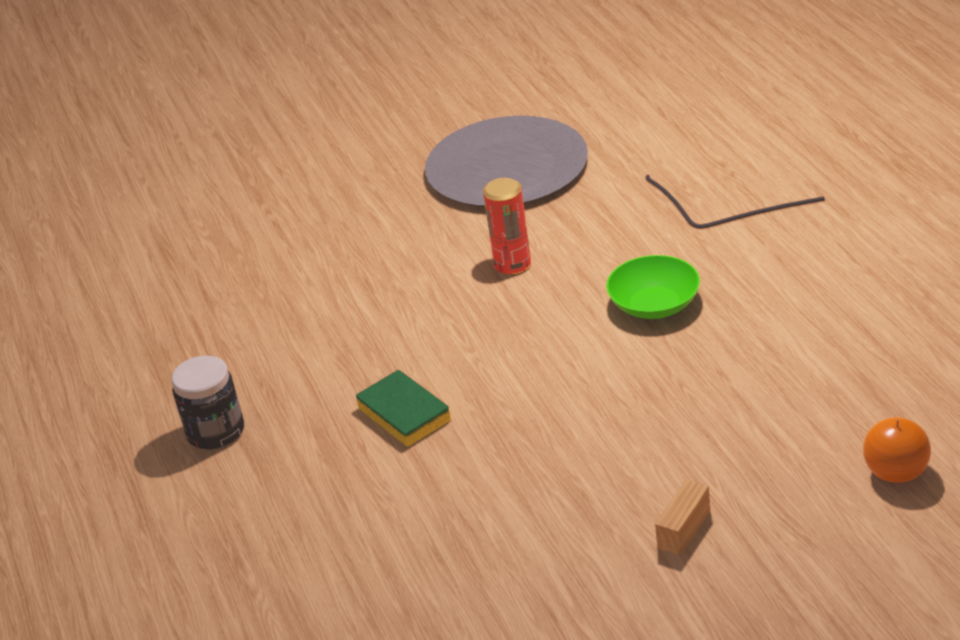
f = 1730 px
Query: Find the distance between the bowl at pixel (653, 286) and the camera. [feet] Just the number.
Result: 7.8
Query: What's the distance from my viewpoint to the block at pixel (682, 517)? [feet] Just the number.
Result: 6.4
Query: Taking depth into account, what's the distance between the spot at pixel (212, 423) and the bowl at pixel (653, 286)? [feet] Just the number.
Result: 2.1
Query: More than 3.1 feet between the camera and the sponge at pixel (403, 407)? Reply YES or NO.
Result: YES
